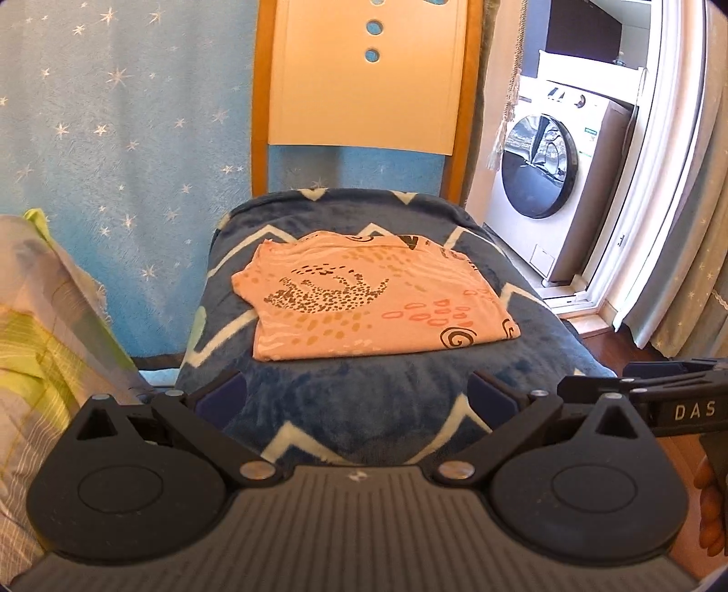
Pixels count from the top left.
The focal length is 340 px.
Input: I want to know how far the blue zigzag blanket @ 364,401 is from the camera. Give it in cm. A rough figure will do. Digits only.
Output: 28
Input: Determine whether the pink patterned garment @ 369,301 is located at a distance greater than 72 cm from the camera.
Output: no
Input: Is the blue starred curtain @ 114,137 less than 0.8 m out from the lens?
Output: yes
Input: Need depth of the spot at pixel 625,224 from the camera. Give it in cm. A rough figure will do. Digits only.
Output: 101
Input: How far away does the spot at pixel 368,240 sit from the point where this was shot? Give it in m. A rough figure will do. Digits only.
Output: 0.44
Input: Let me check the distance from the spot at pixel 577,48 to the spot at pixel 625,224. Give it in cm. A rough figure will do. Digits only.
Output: 83
